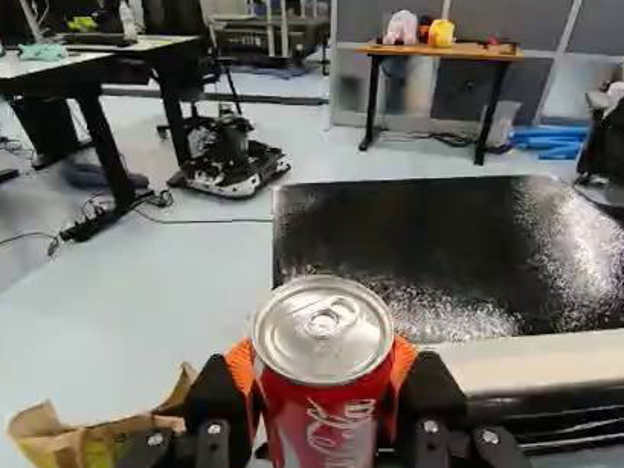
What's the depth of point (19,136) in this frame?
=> ~3.365 metres.
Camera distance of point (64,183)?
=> ~2.546 metres.
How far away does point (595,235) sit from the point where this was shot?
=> ~0.454 metres.
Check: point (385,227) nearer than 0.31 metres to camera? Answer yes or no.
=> No.
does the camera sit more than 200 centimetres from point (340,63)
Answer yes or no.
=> Yes.
